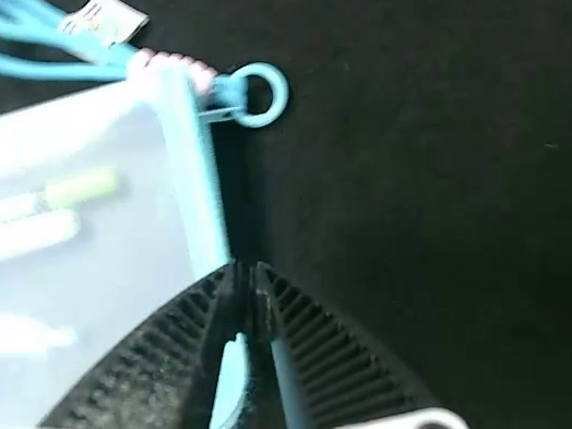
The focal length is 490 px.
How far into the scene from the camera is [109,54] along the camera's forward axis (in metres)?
0.226

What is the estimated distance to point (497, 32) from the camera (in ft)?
0.692

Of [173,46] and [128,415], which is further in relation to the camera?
[173,46]

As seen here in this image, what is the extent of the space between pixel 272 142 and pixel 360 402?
0.456 ft

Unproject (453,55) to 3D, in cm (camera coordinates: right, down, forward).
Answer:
(7.2, -6.9, 21.2)

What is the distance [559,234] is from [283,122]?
12.0 centimetres

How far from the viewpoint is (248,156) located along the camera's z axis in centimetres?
21.0

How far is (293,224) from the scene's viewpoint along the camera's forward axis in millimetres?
203

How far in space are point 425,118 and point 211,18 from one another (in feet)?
0.353

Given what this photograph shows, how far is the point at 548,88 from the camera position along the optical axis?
0.668ft

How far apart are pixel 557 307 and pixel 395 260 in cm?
6.2

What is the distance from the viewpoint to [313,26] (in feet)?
0.733

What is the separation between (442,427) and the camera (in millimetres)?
84

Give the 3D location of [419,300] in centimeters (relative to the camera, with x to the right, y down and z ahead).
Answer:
(5.2, 3.4, 19.1)

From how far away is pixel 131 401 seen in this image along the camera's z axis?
90 millimetres

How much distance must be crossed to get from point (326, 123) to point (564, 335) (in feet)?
0.408

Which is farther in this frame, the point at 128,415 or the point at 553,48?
the point at 553,48

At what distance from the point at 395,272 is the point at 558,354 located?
0.065 metres

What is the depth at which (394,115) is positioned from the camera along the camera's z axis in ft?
0.689

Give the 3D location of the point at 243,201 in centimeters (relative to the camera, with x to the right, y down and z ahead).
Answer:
(-1.8, -0.5, 20.6)
